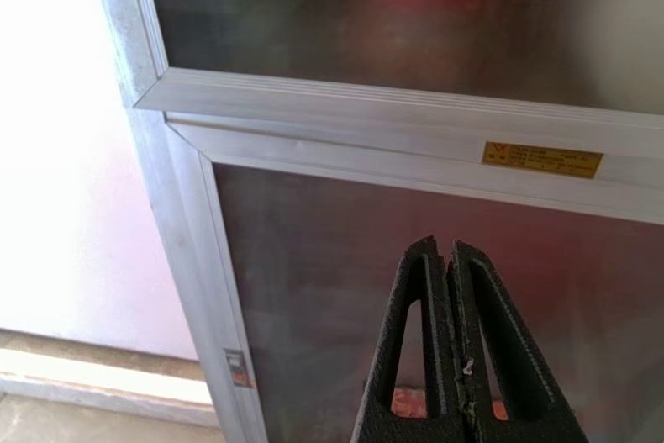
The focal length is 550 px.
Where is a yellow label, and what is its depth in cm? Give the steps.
Location: (541, 159)
Opposite edges: (483, 154), (598, 166)
Size in pixels = √((598 − 483)² + (166 − 154)²) = 116 px
Real size ≈ 8.8 cm
Depth = focal length × real size / size in pixels = 550 × 8.8 / 116 = 41.7 cm
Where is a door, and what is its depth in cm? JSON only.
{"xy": [613, 34], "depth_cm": 35.5}
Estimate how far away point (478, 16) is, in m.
0.36
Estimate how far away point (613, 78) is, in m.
0.38
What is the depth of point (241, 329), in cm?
64.4
